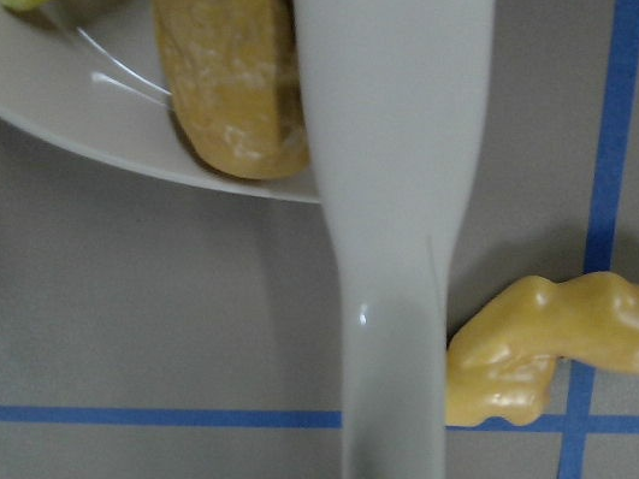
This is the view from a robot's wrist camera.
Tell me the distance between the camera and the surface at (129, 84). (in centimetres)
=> 19.8 cm
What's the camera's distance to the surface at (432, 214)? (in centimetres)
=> 12.1 cm
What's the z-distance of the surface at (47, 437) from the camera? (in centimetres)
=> 29.1 cm
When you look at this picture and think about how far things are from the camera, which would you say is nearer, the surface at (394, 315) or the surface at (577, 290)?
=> the surface at (394, 315)
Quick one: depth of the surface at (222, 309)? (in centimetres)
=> 24.8 cm
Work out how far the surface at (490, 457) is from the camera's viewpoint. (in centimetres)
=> 25.8 cm
